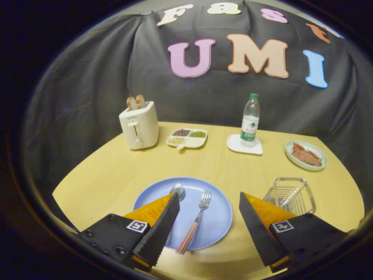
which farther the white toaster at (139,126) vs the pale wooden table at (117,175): white toaster
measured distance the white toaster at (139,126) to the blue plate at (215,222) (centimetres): 42.1
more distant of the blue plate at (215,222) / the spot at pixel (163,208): blue plate at (215,222)
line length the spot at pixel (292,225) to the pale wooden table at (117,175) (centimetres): 45.4
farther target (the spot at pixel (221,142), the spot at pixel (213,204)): spot at pixel (221,142)
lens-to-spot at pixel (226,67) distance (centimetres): 54.0
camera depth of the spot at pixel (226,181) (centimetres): 30.6
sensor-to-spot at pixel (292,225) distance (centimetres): 4.1
